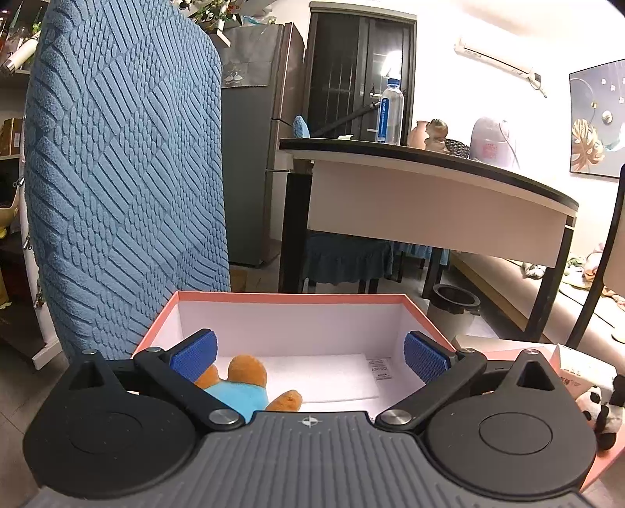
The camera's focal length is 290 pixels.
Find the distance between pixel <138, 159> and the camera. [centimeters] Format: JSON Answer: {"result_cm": 24.4}
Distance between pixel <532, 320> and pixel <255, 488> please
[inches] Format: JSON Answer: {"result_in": 35.5}
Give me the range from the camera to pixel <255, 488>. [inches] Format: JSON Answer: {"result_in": 1.5}
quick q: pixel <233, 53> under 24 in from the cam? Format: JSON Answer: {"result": false}
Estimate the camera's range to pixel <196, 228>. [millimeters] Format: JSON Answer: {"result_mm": 390}
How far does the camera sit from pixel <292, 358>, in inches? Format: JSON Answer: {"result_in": 16.4}
